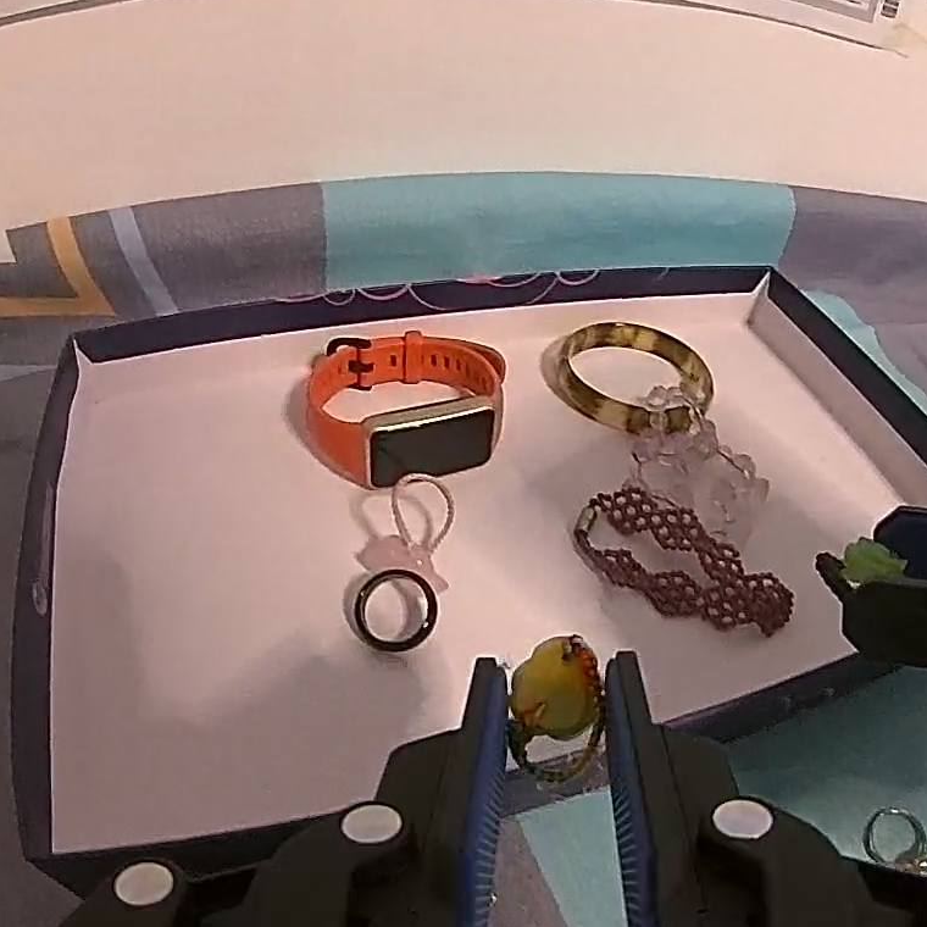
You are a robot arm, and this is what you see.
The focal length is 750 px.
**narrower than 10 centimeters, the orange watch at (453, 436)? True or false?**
true

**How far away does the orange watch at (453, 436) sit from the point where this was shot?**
22.9 centimeters

